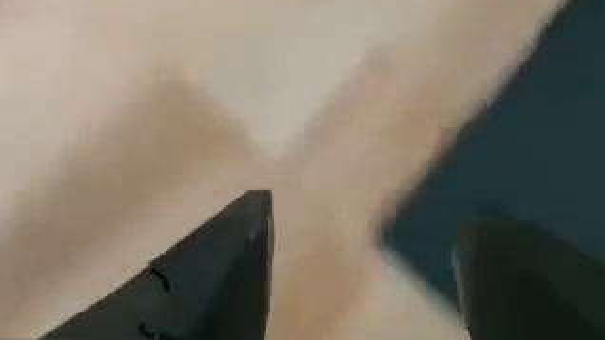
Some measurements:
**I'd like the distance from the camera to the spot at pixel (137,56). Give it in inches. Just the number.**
8.1

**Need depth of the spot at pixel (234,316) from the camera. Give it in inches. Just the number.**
3.0

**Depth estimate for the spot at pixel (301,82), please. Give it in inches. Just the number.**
8.5

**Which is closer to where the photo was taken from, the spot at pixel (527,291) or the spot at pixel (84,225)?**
spot at pixel (527,291)

